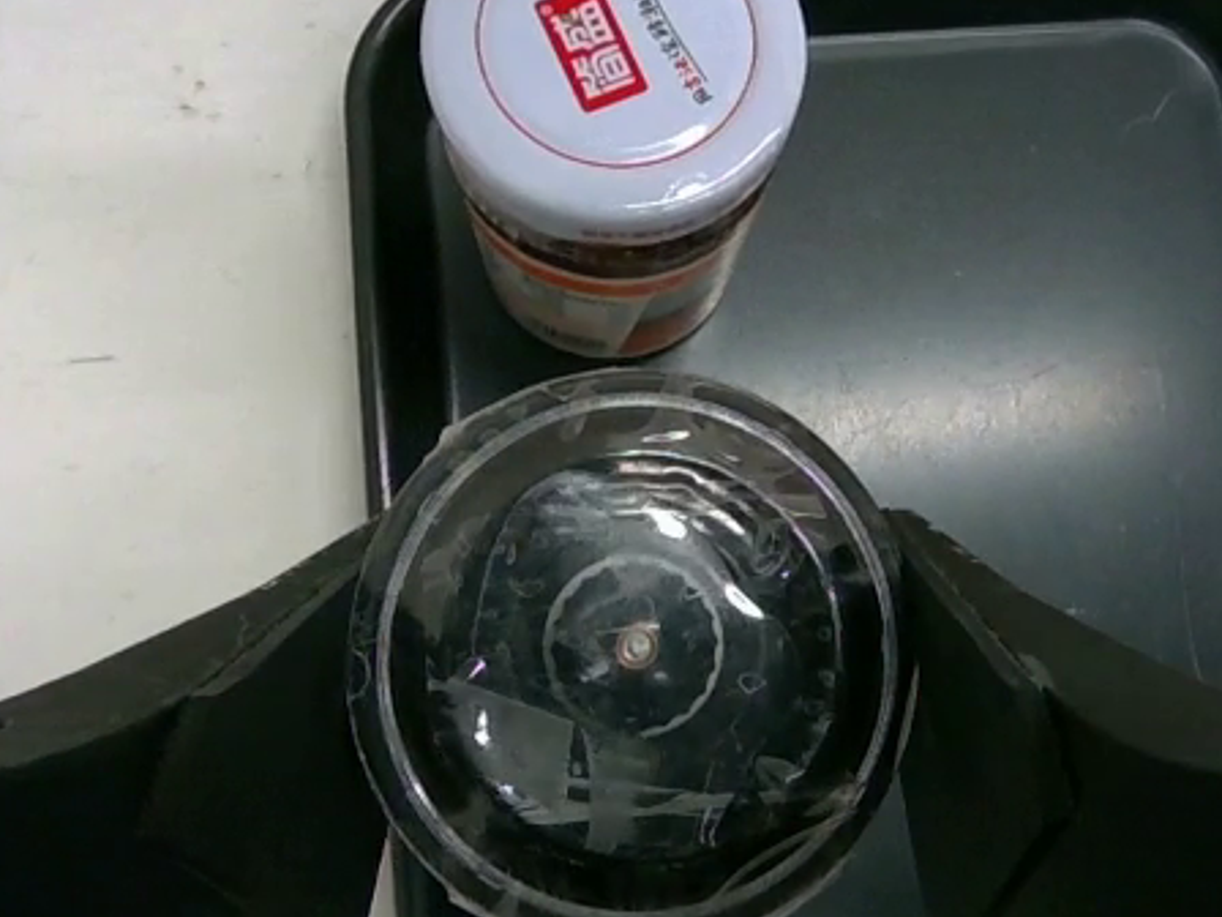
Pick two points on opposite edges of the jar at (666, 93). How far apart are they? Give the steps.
Physical size ≈ 5.9 cm
Endpoints: (453, 166), (805, 46)
Size in the image = √((805 − 453)² + (166 − 46)²) = 372 px
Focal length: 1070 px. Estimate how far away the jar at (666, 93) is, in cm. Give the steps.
Distance from the camera = focal length × physical size / size in the image = 1070 × 5.9 / 372 = 17.0 cm
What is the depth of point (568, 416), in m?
0.118
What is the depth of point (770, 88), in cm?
16.9
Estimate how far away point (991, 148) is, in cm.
27.5
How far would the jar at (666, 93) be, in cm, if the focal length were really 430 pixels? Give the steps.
Distance from the camera = focal length × physical size / size in the image = 430 × 5.9 / 372 = 6.8 cm
